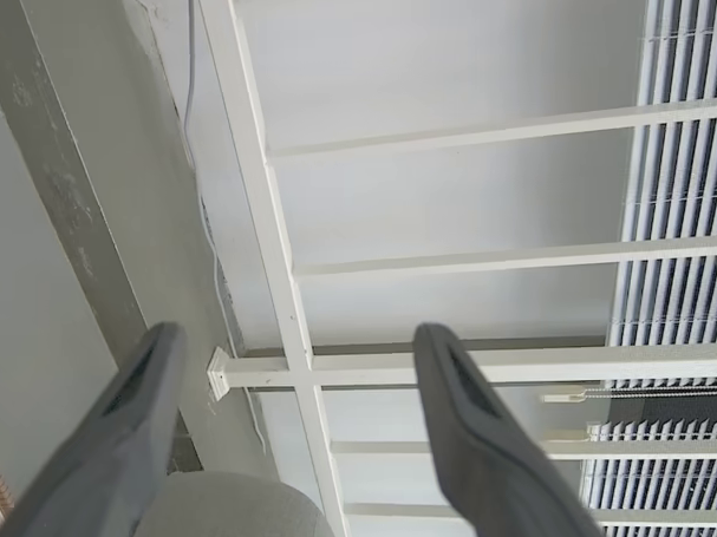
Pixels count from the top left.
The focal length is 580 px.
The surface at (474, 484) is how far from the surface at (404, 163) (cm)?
96.8 cm

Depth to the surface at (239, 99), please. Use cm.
Its depth is about 73.5 cm.

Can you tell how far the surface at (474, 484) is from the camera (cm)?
The depth is 7.8 cm.

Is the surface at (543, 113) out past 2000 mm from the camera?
No

